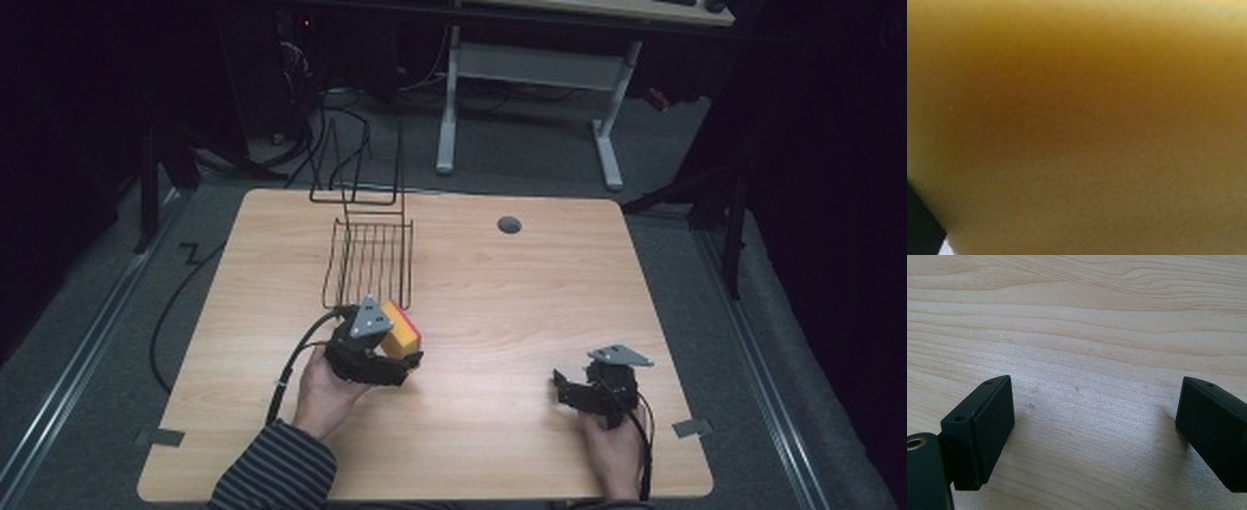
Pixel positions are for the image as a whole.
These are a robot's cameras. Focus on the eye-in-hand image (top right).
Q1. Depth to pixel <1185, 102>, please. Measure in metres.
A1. Approximately 0.037 metres.

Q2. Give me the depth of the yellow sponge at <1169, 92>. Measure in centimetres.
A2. Approximately 3.6 centimetres.

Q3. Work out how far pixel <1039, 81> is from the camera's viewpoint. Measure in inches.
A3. Approximately 1.4 inches.

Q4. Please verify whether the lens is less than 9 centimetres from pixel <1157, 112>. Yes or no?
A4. Yes.

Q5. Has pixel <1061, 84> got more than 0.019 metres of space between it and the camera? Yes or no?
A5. Yes.

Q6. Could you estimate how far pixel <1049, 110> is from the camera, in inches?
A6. Approximately 1.6 inches.

